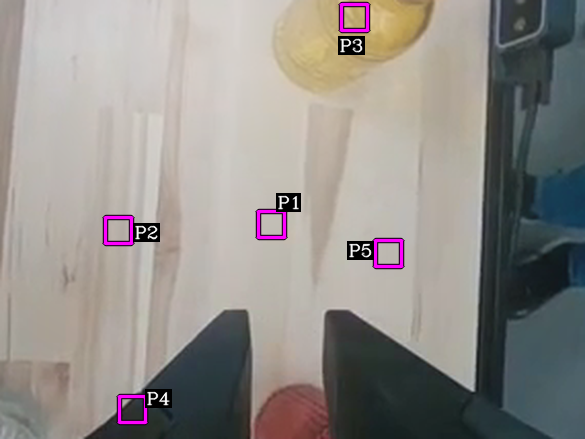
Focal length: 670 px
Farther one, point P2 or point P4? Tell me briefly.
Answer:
Looks like point P2.
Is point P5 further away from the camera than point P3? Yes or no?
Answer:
yes
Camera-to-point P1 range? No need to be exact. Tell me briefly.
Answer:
Roughly 43cm from the viewpoint.
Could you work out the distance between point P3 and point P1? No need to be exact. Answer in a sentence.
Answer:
That's roughly 14cm.
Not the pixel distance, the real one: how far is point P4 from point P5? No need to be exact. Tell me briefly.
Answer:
Best guess: 40cm.
